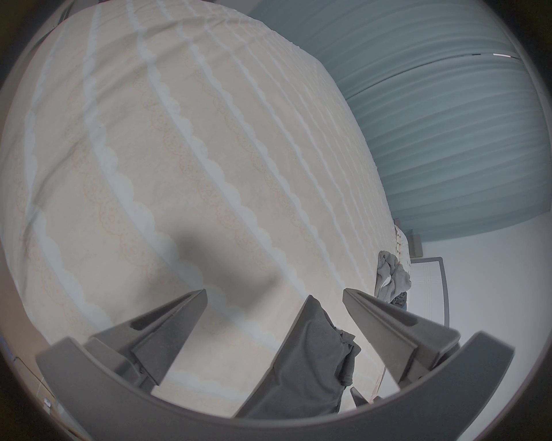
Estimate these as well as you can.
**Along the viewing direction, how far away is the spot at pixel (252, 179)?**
6.5 in

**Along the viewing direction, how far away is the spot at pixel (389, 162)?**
43.4 in

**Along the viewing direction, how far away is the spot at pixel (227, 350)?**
4.3 in

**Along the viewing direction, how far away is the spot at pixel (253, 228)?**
6.1 in

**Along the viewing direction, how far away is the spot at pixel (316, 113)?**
13.1 in

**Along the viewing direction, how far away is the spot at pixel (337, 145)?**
14.9 in

